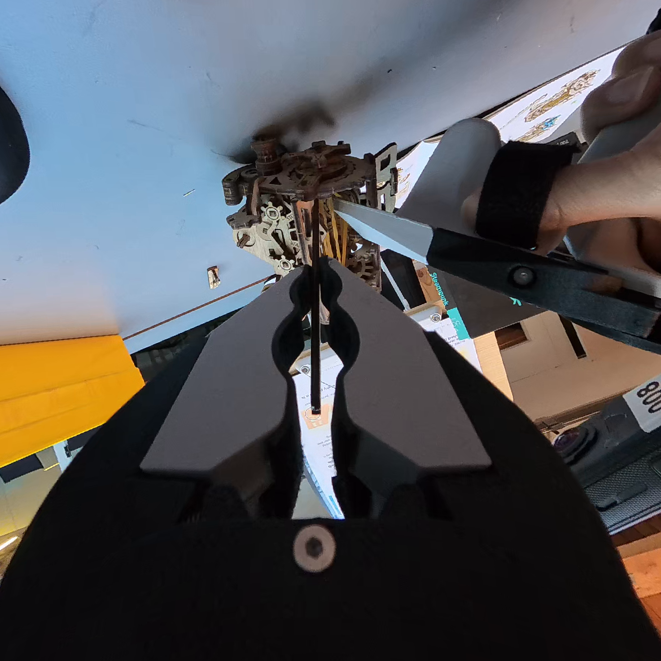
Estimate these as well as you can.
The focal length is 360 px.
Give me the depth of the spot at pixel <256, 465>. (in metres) 0.071 m
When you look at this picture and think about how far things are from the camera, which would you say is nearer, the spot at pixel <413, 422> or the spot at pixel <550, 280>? the spot at pixel <413, 422>
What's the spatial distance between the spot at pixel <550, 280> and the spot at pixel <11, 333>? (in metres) 0.390 m
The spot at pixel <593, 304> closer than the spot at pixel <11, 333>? yes
